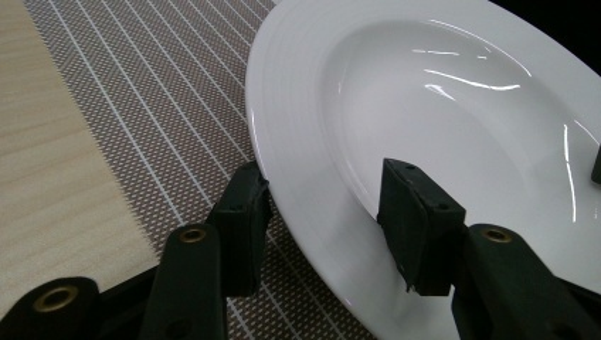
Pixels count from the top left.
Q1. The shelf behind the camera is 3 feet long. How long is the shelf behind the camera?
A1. The shelf is 3 feet long.

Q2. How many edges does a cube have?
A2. A cube has twelve edges.

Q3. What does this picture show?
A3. It shows a dark two-fingered gripper at the edge of a glossy white plate on a striped mat.

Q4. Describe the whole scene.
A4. A shiny white plate rests on a woven, striped mat, with a pale wooden surface showing at the left. Two dark gripper fingers reach in from the bottom, one on each side of the plate's rim. The top right corner is very dark.

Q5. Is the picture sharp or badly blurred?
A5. Fairly sharp overall.

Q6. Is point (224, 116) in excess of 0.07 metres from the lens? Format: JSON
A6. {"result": true}

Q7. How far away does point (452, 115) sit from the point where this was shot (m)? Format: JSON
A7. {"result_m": 0.181}

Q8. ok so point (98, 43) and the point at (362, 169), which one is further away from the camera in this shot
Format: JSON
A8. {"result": "point (98, 43)"}

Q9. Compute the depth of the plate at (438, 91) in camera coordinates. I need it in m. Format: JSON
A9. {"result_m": 0.186}

